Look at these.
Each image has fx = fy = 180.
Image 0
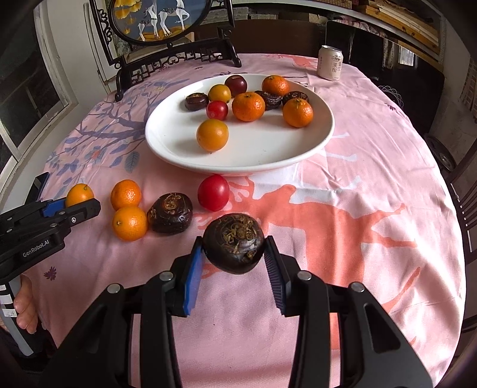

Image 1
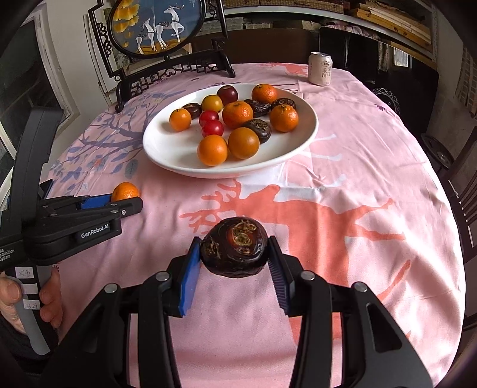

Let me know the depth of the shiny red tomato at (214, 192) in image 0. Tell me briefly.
About 15.7 centimetres.
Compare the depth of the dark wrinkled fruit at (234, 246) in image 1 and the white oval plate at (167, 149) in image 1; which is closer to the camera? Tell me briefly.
the dark wrinkled fruit
